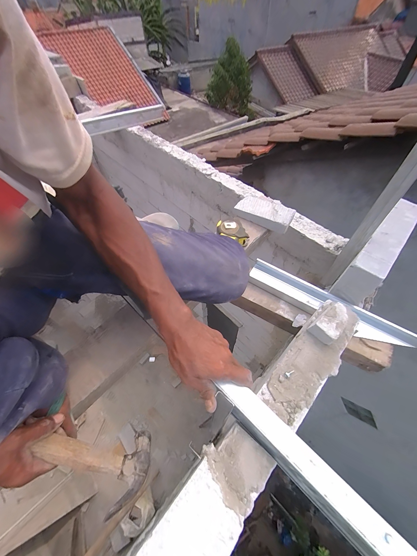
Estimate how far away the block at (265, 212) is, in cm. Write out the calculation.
Edges: (239, 201), (290, 223)
True size ≈ 17.4 cm
Apparent size = sqrt((290 - 239)^2 + (223 - 201)^2) = 56 px
Focal length ≈ 220 px
Depth = focal length * true size / apparent size = 220 * 17.4 / 56 = 68.4 cm
